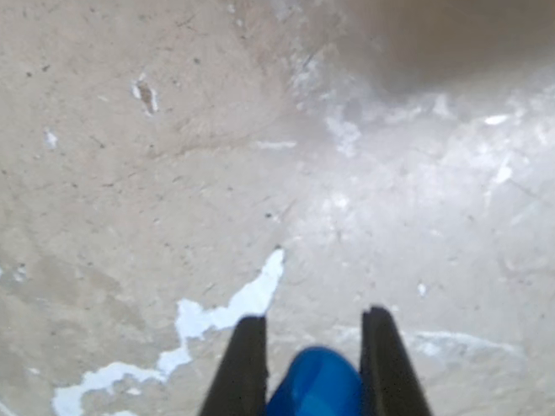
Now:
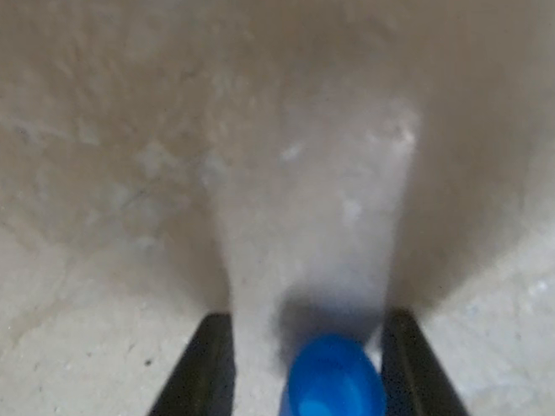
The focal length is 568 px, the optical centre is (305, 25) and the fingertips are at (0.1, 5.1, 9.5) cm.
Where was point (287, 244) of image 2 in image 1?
[442, 176]
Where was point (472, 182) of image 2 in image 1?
out of view
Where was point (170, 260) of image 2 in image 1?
[354, 148]
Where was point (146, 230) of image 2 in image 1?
[356, 120]
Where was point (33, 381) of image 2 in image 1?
[162, 188]
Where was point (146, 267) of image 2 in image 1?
[334, 145]
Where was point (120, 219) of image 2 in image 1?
[346, 105]
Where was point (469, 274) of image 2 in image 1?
[543, 255]
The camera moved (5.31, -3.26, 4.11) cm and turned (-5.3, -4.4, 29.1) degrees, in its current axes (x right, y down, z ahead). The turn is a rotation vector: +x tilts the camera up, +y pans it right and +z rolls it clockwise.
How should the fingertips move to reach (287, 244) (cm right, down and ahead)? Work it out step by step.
Same point in image 1: (442, 176)
Lens distortion: small
Corrected for the turn = (442, 176) rotated by (5.3, 4.4, -29.1) degrees = (529, 29)
Disparity in x = 529 − 287 = 242 px
Pixels from centre = 529 − 305 = 224 px
Depth = (focal length × move right − pixels from centre × move ahead) / disparity = (568 × 5.31 − 224 × 4.11) / 242 = (3016.08 − 920.64) / 242 = 2095.44 / 242 = 8.7 cm
Right of the camera ≈ -0.3 cm
Down from the camera ≈ 3.1 cm
Offset = (right, down, depth) − fingertips = (-0.3, 3.1, 8.7) − (0.1, 5.1, 9.5) = (-0.4, -2.0, -0.8) cm
Would the fingertips close on that exact spot? no
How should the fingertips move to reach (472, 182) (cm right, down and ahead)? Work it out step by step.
Same point in image 1: out of view, so can't triangulate
Depth ≈ 7.6 cm
Right of the camera = (x − centre x) × depth / focal length = (472 − 305) × 7.6 / 568 = 2.2 cm
Down from the camera = (y − centre y) × depth / focal length = (182 − 25) × 7.6 / 568 = 2.1 cm
Offset = (right, down, depth) − fingertips = (2.2, 2.1, 7.6) − (0.1, 5.1, 9.5) = (2.1, -3.0, -1.9) cm
Would the fingertips close on that exact spot? no
